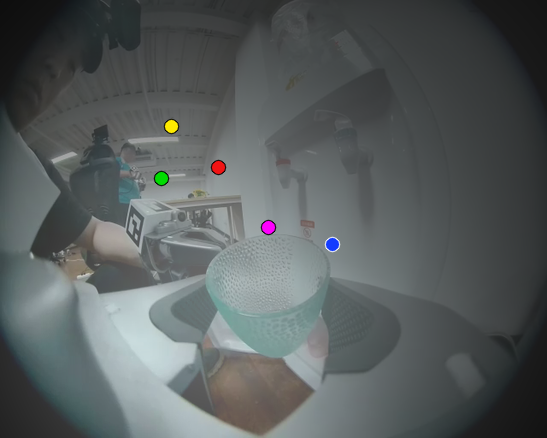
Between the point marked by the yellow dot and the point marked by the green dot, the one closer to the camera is the point marked by the yellow dot.
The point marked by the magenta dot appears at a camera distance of 1.0 feet.
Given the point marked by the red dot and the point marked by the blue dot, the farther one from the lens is the point marked by the red dot.
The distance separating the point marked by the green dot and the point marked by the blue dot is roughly 19.5 feet.
